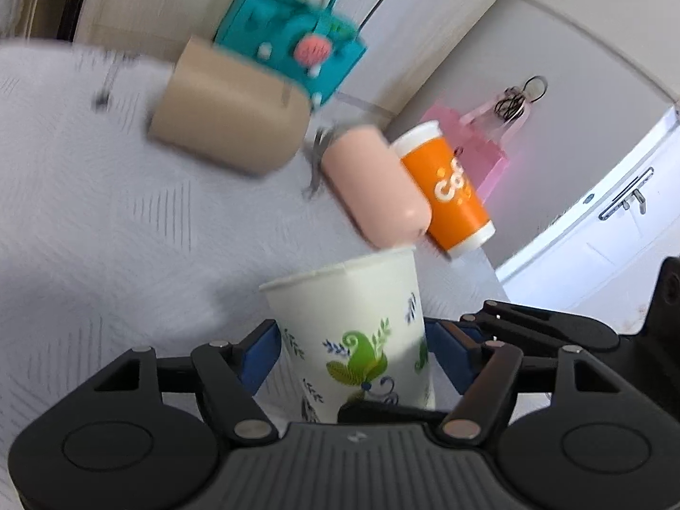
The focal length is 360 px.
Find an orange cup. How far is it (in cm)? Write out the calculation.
Pixel: (446, 187)
Endpoints: (414, 127), (470, 250)
Size in the image = sqrt((470 - 414)^2 + (250 - 127)^2) = 135 px
True size: about 14.0 cm
Depth = focal length * true size / size in the image = 360 * 14.0 / 135 = 37.3 cm
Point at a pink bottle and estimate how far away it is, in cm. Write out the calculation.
Pixel: (375, 187)
Endpoints: (342, 205), (401, 161)
Size in the image = sqrt((401 - 342)^2 + (205 - 161)^2) = 74 px
True size: about 6.4 cm
Depth = focal length * true size / size in the image = 360 * 6.4 / 74 = 31.1 cm
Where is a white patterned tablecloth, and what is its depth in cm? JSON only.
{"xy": [65, 245], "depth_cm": 13.9}
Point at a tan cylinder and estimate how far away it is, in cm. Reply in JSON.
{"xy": [231, 130], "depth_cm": 21.4}
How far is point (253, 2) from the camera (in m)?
0.523
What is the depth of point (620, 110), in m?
0.645
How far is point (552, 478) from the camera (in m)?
0.041
